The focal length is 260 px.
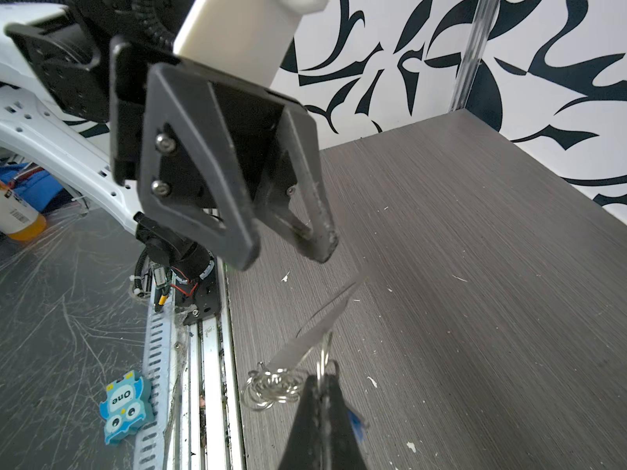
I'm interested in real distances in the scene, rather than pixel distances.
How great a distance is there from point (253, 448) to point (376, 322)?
219 mm

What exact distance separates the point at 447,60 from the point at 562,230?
0.500 metres

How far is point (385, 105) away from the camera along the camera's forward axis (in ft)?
2.420

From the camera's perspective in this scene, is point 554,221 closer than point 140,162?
No

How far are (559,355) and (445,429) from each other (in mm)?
190

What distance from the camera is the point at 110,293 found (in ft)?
1.550

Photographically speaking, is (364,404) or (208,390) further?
(208,390)

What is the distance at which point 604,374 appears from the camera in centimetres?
32.6

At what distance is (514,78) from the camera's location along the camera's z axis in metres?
0.620

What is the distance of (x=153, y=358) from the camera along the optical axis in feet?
1.297

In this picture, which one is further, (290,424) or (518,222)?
(518,222)

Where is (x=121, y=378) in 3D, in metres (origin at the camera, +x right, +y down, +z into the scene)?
(-0.260, 0.183, 0.363)

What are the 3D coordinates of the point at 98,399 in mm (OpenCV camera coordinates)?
(-295, 213, 368)

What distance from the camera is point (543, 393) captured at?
0.321 meters

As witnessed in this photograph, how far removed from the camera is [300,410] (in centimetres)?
7.6

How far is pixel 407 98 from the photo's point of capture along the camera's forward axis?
2.436 feet

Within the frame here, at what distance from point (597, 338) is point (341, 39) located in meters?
0.685
